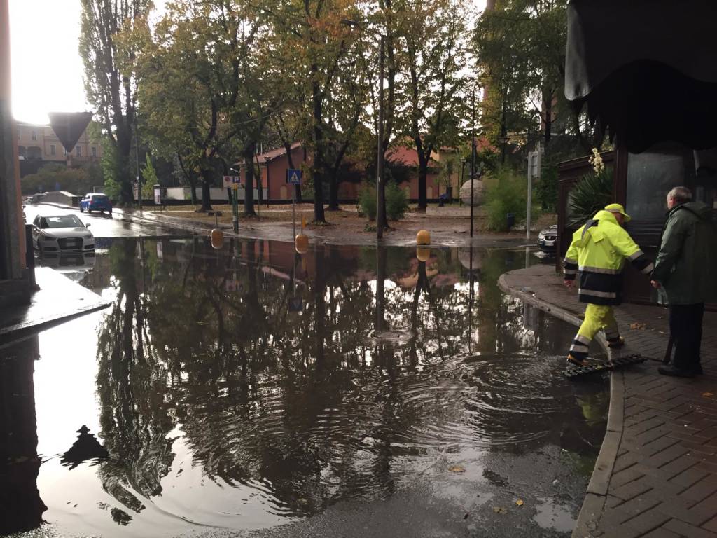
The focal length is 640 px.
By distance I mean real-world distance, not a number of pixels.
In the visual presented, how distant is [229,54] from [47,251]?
20.6 m

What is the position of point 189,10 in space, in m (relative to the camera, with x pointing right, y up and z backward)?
(-10.74, 16.43, -40.47)

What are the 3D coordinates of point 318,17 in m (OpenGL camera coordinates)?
(-2.18, 13.82, -35.09)

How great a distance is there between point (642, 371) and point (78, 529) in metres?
5.58

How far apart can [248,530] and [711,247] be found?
5.16 m

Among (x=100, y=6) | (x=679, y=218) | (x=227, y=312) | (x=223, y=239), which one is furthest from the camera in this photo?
(x=100, y=6)

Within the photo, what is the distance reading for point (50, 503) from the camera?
13.7ft

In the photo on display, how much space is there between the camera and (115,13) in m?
52.6

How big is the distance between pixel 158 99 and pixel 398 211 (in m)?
18.5

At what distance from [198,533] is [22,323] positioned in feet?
25.1

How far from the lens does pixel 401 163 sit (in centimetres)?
5409

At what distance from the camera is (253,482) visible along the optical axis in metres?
4.45

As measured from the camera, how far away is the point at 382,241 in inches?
1128

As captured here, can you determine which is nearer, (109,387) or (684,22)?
(684,22)

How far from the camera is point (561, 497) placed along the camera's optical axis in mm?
4164

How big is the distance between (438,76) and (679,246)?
37.2m

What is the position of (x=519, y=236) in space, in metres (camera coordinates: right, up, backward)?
(7.78, 1.58, -30.86)

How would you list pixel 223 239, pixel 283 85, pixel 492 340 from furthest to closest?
pixel 283 85 > pixel 223 239 > pixel 492 340

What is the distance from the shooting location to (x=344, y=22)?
27.1m

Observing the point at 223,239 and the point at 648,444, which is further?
the point at 223,239

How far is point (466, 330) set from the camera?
9.61 m

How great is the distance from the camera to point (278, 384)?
22.3ft
